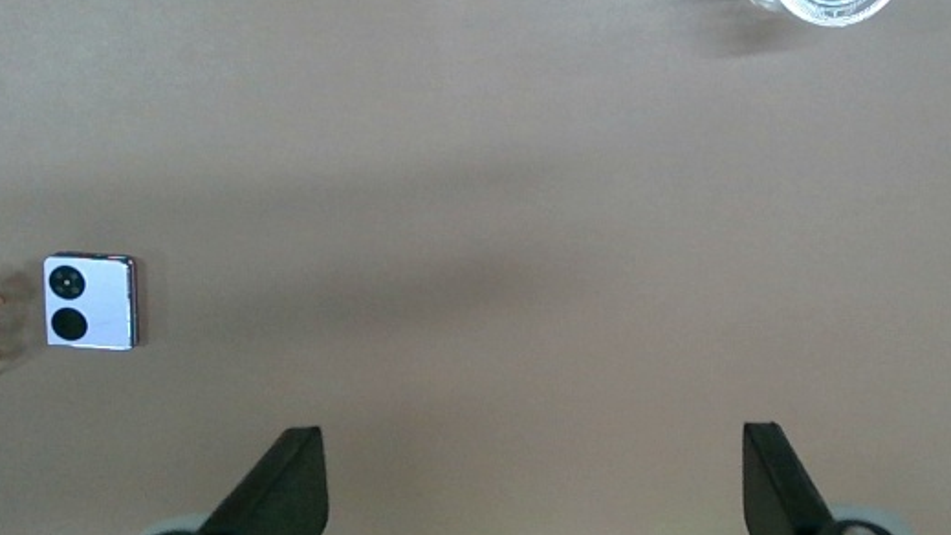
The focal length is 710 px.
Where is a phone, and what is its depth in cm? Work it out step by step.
Position in the image: (90, 290)
Edges: (90, 253), (90, 347)
Apparent size = 347 − 253 = 94 px
Actual size ≈ 8.8 cm
Depth = focal length × actual size / apparent size = 710 × 8.8 / 94 = 66.5 cm
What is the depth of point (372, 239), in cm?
64.4
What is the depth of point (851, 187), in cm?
64.1
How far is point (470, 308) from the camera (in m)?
0.66
